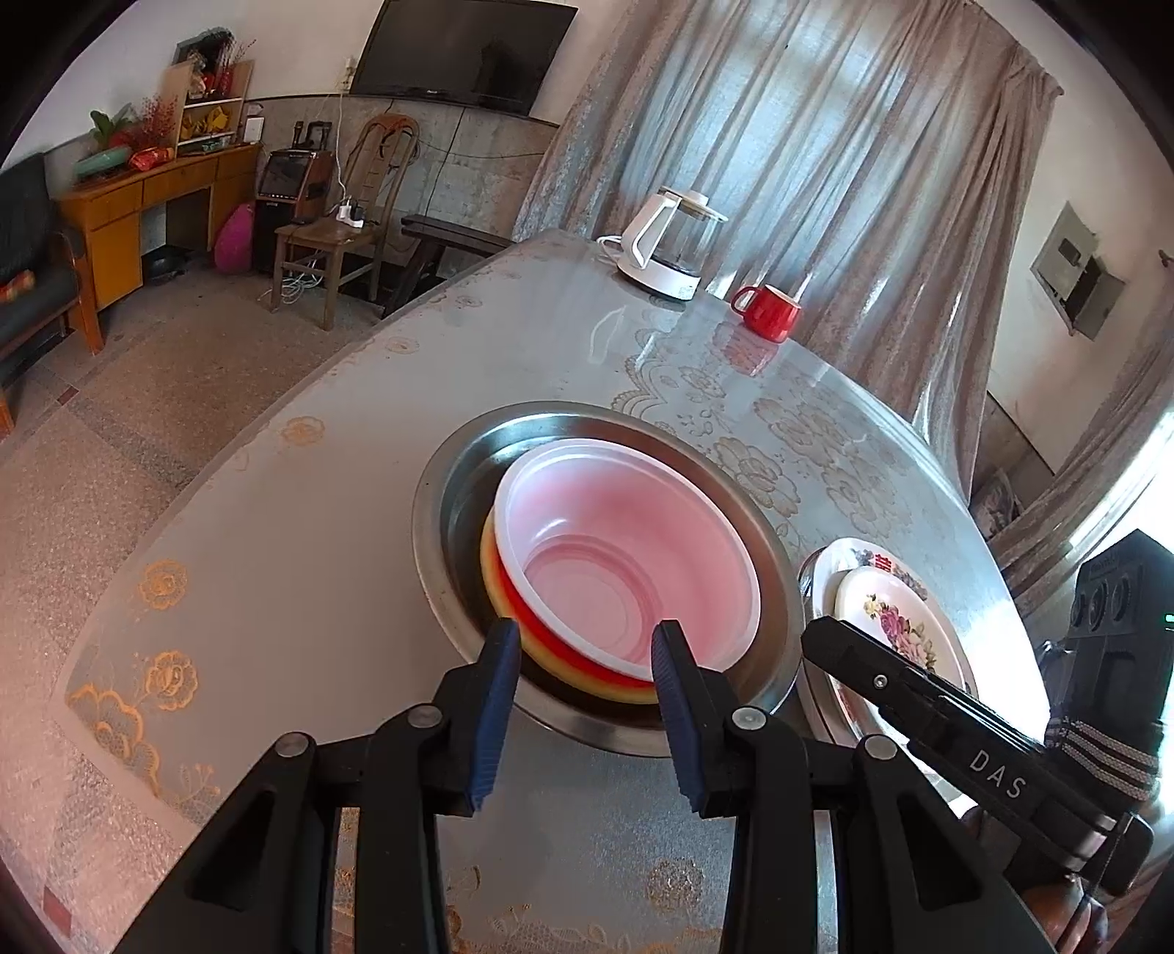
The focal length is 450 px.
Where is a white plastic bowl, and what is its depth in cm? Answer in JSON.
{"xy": [609, 544], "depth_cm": 20.7}
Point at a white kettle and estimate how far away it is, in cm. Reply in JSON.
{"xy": [666, 246], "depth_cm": 58.4}
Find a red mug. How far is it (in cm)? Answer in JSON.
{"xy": [772, 312], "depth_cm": 69.0}
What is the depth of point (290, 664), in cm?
14.3
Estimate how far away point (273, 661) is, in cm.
14.0
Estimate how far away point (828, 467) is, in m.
0.454
